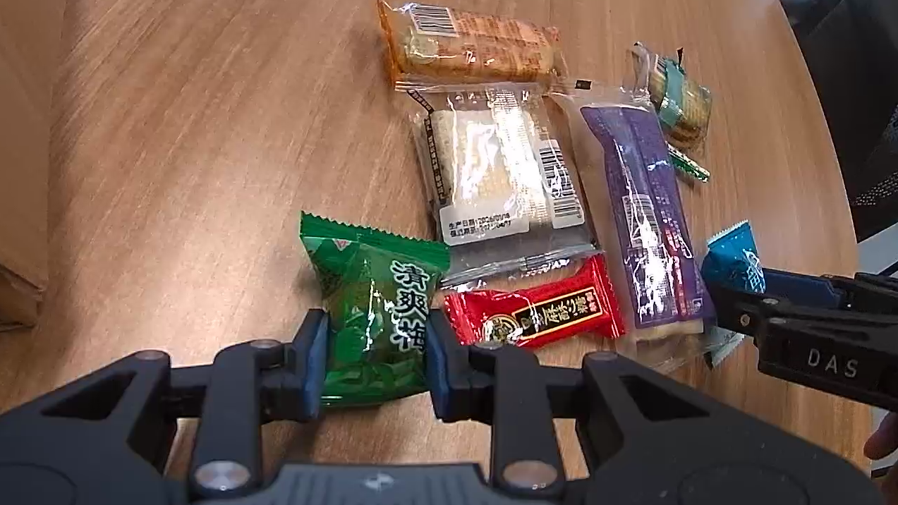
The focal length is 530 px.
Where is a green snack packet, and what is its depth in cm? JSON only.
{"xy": [375, 289], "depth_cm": 14.8}
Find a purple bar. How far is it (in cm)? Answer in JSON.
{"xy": [643, 211], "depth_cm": 20.6}
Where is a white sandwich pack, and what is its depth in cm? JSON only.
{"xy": [499, 162], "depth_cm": 20.6}
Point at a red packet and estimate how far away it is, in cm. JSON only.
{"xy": [534, 314], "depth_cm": 18.3}
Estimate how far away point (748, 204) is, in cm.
27.1
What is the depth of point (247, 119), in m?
0.21
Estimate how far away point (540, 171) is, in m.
0.21
